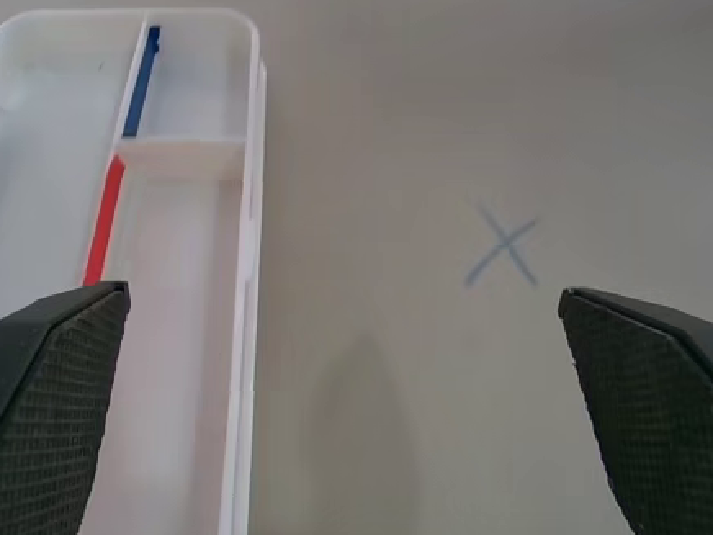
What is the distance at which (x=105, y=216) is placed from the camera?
0.563 feet

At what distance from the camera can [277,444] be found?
14.7 cm

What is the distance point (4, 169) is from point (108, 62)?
0.054m

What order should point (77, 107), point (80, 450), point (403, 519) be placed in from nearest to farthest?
point (80, 450), point (403, 519), point (77, 107)

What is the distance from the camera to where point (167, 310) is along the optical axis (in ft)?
0.542

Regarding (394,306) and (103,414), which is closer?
(103,414)

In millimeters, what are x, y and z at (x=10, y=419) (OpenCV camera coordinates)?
(-34, 15, 60)

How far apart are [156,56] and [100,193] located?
2.29 inches

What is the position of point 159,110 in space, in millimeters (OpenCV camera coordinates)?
(-64, -51, 206)

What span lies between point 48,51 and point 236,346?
0.137m

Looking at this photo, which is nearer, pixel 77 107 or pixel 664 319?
pixel 664 319

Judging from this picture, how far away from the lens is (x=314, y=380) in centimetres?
15.8

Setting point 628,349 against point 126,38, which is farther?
point 126,38

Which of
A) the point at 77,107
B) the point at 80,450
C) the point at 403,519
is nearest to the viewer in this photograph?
the point at 80,450

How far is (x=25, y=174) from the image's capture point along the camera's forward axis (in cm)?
18.9

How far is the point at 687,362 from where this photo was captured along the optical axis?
0.244 feet

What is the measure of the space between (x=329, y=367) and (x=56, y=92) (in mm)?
135

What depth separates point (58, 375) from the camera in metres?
0.071

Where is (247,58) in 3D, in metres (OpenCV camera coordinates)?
(-0.037, -0.071, 0.215)

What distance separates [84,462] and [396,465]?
83 mm

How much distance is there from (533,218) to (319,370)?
8.0 cm

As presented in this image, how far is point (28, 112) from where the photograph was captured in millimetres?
203

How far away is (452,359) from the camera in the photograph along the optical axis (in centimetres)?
16.4
